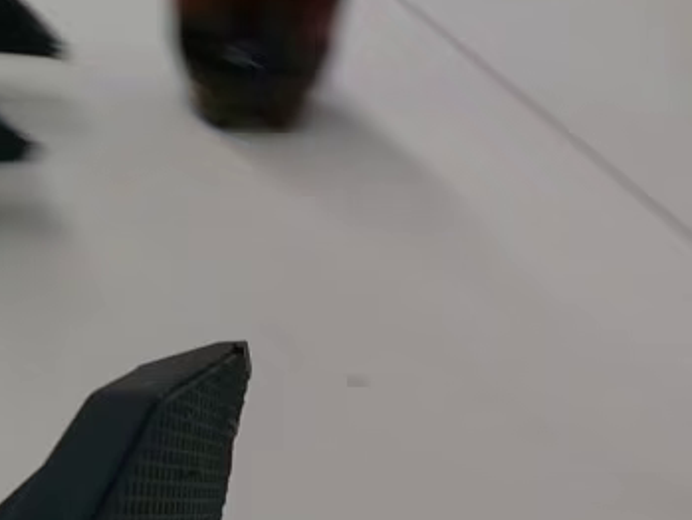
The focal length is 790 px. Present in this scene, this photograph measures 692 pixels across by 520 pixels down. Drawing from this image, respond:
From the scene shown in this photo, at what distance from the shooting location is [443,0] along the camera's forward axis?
0.485m

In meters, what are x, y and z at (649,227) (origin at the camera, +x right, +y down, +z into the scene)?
(0.132, -0.014, 0.329)

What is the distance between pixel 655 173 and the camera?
366mm

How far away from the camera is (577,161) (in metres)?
0.362

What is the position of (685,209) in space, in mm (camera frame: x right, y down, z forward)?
(155, -23, 344)

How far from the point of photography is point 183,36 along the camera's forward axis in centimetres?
30.8

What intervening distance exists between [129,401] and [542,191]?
0.931 feet

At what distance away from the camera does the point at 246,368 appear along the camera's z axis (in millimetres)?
103

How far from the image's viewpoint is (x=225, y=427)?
95mm

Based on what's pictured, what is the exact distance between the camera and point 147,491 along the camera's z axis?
0.233 ft

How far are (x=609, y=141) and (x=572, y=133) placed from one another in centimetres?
2.0

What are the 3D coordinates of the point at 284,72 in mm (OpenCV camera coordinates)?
(-23, -73, 316)

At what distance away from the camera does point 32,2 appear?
36.8 cm

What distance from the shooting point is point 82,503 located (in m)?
0.064

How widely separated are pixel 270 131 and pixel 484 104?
11.9cm
